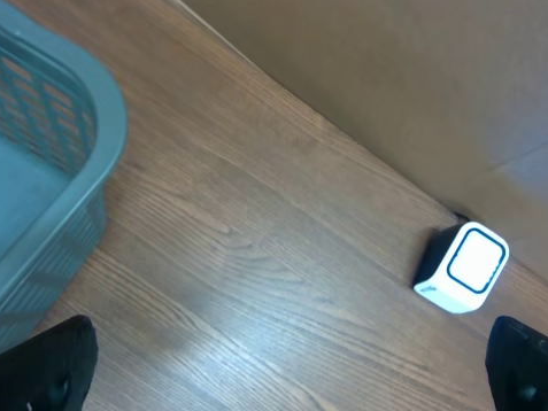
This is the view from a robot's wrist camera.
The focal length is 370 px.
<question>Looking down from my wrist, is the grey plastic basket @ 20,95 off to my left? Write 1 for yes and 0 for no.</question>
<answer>1</answer>
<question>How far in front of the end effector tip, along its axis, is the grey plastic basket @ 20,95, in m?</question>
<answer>0.263 m.</answer>
